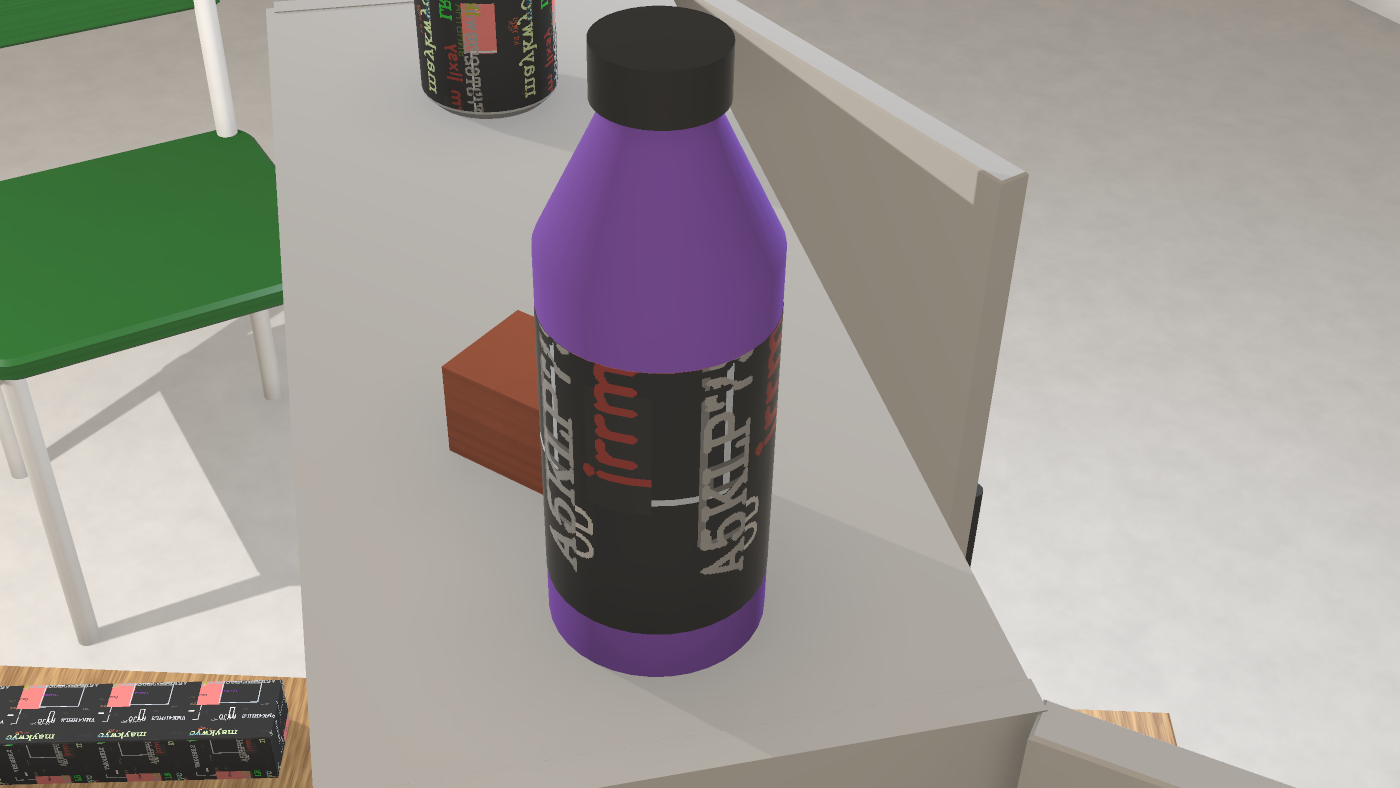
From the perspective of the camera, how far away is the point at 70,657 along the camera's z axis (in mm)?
2102

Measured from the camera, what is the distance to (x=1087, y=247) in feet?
9.62

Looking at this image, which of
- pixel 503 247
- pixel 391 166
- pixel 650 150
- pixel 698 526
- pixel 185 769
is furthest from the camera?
pixel 185 769

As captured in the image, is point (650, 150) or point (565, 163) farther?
point (565, 163)

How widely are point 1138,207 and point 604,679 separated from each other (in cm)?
280.5

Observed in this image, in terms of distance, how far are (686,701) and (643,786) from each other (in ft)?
0.09

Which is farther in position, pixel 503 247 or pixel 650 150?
pixel 503 247

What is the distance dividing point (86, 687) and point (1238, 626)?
5.305ft

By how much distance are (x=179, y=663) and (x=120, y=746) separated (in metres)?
1.17

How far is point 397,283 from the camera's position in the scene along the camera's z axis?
536mm

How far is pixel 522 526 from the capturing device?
17.51 inches

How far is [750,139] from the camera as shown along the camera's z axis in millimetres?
722

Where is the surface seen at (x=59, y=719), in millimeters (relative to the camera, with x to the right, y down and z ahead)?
(-390, 198, 995)

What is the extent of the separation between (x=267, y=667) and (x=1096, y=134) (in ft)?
6.51

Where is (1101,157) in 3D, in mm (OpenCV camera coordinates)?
(784, -462, 3191)

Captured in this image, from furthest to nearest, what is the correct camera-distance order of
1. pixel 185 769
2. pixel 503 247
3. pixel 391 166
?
pixel 185 769, pixel 391 166, pixel 503 247

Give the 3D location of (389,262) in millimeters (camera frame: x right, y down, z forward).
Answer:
(-104, -44, 546)

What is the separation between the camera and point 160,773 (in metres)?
1.00

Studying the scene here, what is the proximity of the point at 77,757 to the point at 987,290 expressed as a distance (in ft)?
2.17

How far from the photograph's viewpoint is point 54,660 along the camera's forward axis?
2.10m

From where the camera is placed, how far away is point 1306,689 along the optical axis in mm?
2104

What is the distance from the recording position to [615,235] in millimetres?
334

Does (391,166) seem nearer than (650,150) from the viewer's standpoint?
No
